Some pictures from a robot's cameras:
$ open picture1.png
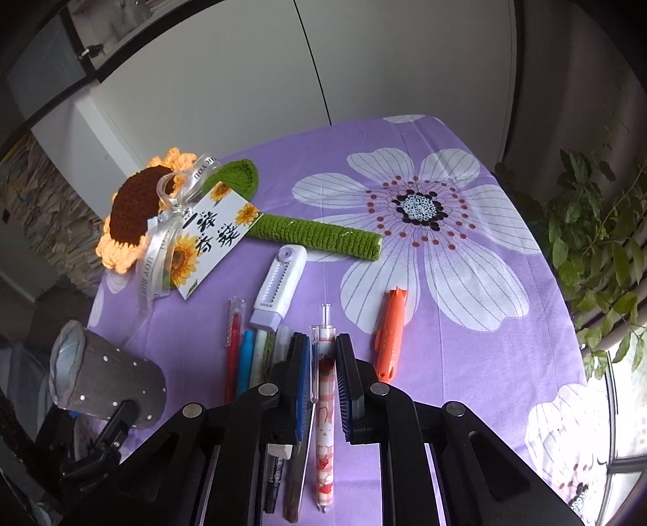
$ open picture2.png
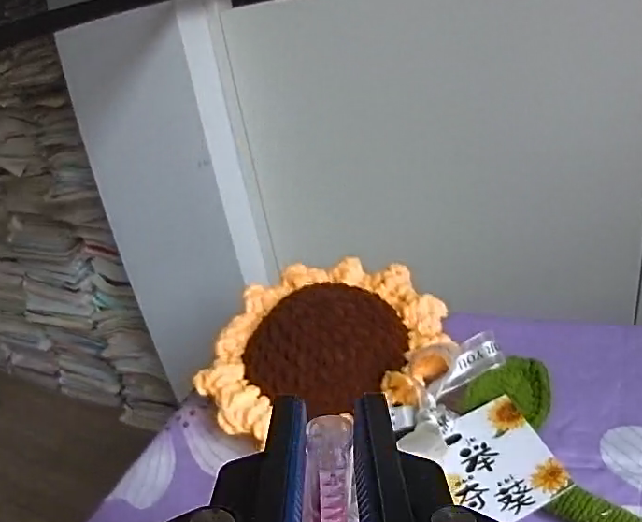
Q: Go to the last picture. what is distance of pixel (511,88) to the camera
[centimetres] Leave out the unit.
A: 59.9
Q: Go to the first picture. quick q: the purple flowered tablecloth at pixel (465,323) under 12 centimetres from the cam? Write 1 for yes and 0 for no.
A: 0
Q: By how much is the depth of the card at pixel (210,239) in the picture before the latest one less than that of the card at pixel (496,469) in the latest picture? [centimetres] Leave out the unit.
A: 11.9
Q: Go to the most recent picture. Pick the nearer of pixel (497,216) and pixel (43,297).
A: pixel (497,216)
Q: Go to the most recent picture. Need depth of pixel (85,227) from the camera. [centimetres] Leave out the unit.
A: 102.7
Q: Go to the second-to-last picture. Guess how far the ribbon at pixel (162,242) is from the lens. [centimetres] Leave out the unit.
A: 20.0
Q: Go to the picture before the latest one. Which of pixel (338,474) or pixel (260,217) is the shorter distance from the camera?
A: pixel (338,474)
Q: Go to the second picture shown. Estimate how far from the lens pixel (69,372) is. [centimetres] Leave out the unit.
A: 130.9
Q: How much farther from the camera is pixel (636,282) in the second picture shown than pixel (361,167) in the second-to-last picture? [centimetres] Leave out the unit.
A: 38.8
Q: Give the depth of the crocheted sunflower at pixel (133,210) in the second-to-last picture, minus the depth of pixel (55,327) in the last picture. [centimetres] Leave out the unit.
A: -100.5
